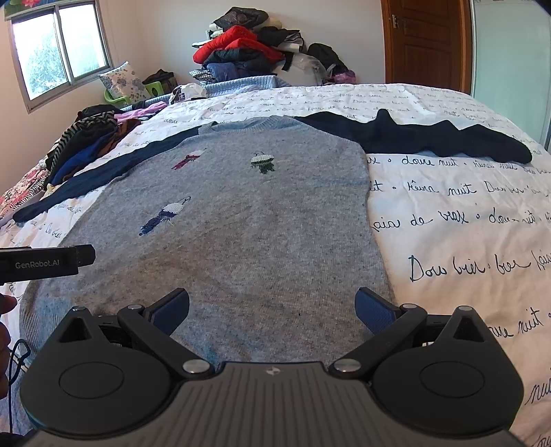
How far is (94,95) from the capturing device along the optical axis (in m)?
1.772

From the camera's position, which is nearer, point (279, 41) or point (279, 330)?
point (279, 330)

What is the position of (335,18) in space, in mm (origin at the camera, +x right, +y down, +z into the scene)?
(588, -1978, 1762)

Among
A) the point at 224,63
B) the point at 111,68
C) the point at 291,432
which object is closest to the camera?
the point at 291,432

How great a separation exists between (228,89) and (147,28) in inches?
89.51

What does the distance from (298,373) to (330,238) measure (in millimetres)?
185

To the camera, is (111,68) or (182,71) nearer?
(111,68)

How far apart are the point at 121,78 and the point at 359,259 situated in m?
2.658

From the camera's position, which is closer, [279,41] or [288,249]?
[288,249]

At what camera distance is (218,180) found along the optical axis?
13.61 inches

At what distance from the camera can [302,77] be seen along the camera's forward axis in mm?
1812

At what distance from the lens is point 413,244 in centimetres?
21.1

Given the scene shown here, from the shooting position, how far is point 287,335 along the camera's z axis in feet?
0.532

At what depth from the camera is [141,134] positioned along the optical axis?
62.3 cm

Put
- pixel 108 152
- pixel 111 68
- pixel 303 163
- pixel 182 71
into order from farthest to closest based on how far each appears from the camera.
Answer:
pixel 182 71 → pixel 111 68 → pixel 108 152 → pixel 303 163

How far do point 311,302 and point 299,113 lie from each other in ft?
1.521

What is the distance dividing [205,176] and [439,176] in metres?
0.327

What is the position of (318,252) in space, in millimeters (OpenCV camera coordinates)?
(38, 20, 219)

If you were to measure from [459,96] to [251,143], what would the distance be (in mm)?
723

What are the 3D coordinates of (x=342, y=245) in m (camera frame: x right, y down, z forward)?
(0.061, 0.014, 0.221)

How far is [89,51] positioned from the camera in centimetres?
160.1

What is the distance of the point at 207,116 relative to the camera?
24.74 inches

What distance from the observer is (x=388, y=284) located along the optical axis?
0.595 feet
